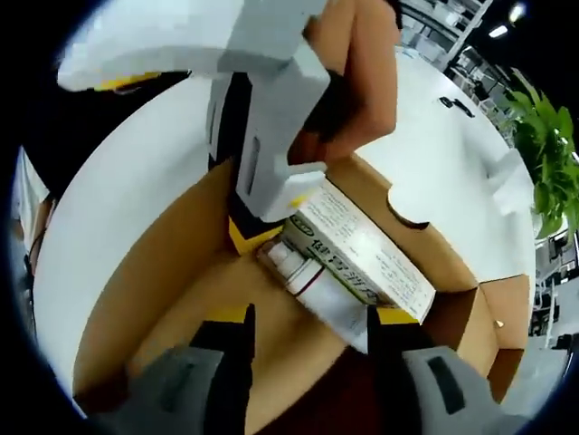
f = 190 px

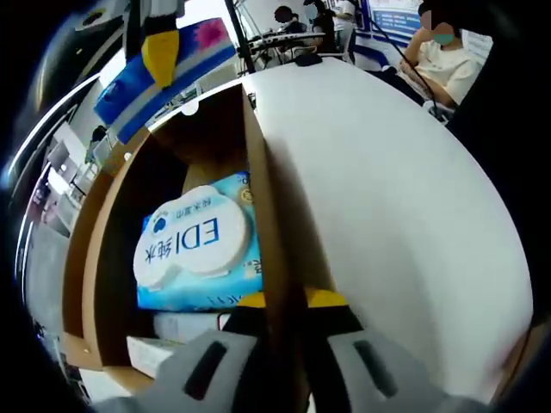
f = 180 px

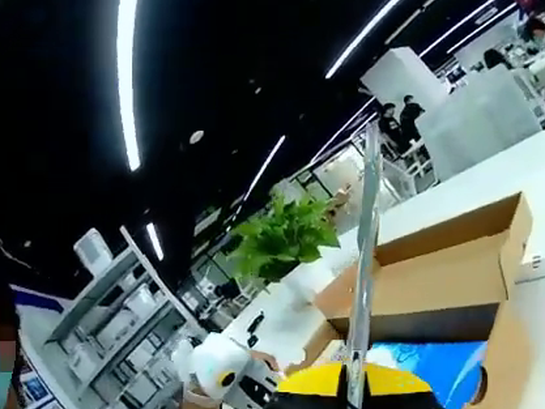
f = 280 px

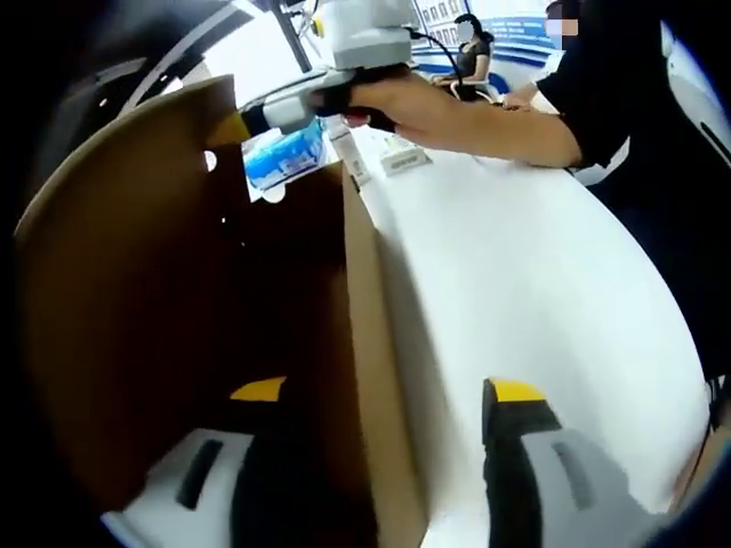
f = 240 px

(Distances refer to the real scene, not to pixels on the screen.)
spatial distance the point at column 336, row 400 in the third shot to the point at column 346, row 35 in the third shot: 4348 millimetres
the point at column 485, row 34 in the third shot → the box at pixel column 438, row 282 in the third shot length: 5619 millimetres
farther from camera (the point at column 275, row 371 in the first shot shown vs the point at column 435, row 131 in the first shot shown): the point at column 435, row 131 in the first shot shown
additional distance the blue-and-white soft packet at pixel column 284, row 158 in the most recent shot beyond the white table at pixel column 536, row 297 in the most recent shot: 104 millimetres
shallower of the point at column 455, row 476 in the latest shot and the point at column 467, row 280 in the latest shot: the point at column 455, row 476 in the latest shot
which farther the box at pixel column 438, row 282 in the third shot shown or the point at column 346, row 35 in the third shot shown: the point at column 346, row 35 in the third shot shown
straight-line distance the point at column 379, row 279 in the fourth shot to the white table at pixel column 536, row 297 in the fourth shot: 136 millimetres
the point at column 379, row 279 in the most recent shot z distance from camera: 211 millimetres
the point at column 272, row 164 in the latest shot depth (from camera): 274 millimetres
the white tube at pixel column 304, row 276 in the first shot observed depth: 125 millimetres
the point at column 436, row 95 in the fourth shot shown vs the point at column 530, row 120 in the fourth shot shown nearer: the point at column 436, row 95 in the fourth shot shown
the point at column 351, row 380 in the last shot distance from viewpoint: 179 millimetres
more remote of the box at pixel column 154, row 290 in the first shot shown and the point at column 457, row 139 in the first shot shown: the point at column 457, row 139 in the first shot shown
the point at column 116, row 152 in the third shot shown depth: 2565 millimetres
